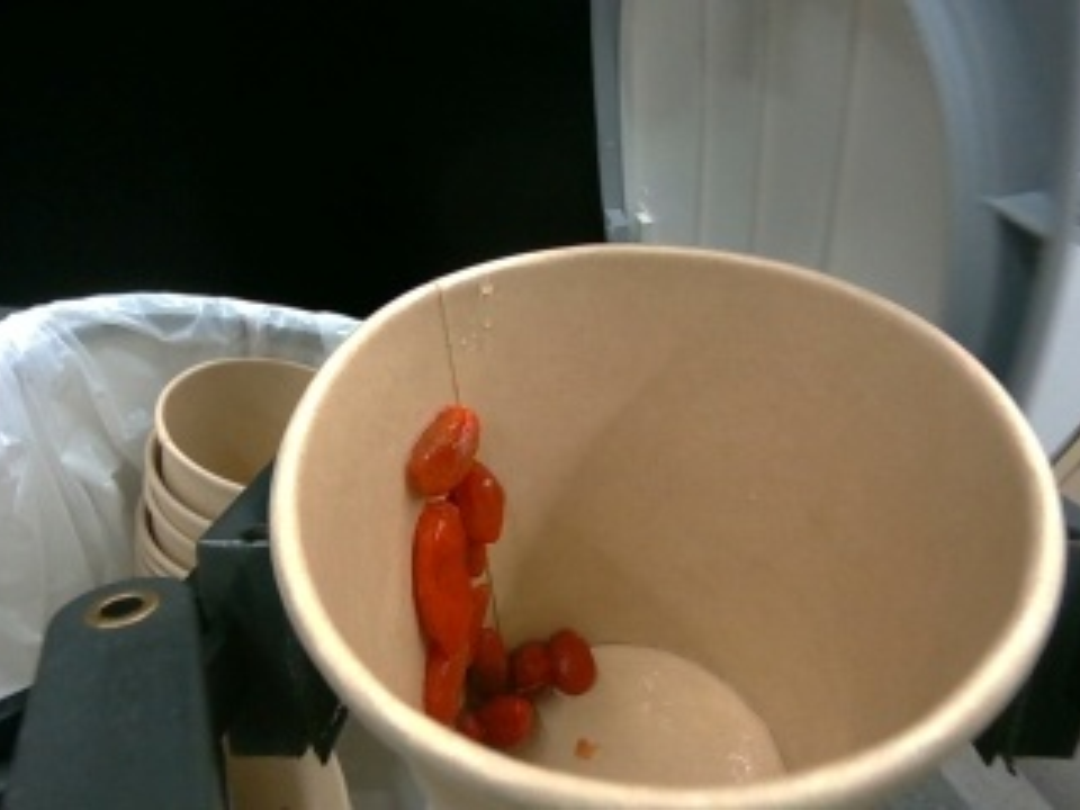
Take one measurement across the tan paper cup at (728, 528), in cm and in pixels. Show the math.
Physical size ≈ 7.0 cm
Edge pixels: (271, 528), (1061, 528)
Apparent size = 1061 - 271 = 790 px
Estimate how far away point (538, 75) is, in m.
0.854
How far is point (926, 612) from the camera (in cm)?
8.2
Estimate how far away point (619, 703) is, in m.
0.134
